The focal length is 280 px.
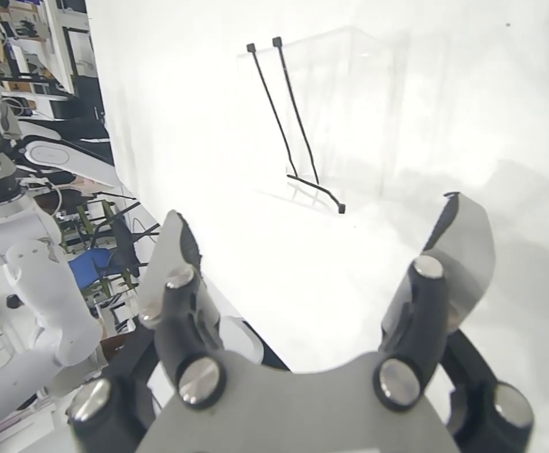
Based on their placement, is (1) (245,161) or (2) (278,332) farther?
(2) (278,332)

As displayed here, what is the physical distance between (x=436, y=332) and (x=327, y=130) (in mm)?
149

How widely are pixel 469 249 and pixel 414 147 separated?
0.078m

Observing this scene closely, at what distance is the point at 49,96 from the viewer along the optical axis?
2237 mm

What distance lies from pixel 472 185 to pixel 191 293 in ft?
0.454

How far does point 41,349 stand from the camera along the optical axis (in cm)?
66.9

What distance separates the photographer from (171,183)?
1.441ft

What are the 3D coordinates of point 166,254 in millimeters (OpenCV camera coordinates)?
(-40, 10, 107)

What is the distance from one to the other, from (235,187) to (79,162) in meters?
1.804

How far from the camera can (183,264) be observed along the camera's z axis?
98mm

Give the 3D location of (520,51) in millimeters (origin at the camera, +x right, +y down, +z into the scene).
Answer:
(104, -74, 90)

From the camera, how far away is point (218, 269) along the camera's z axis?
0.388 m

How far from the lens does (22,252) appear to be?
522 millimetres

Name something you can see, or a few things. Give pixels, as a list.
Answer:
- clear plastic stand (364, 81)

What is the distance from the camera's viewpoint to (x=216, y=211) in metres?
0.345

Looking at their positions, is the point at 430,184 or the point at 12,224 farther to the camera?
the point at 12,224

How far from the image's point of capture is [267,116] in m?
0.222

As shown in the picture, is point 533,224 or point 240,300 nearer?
point 533,224
